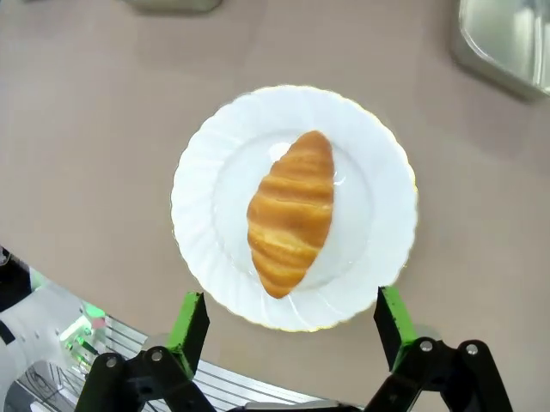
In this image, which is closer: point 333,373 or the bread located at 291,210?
bread located at 291,210
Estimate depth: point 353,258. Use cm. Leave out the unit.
27
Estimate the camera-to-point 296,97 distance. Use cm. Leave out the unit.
25
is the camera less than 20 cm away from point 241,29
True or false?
false
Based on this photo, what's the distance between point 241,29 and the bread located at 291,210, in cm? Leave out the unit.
18
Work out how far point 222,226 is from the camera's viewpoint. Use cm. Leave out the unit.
29
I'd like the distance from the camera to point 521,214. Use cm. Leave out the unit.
24
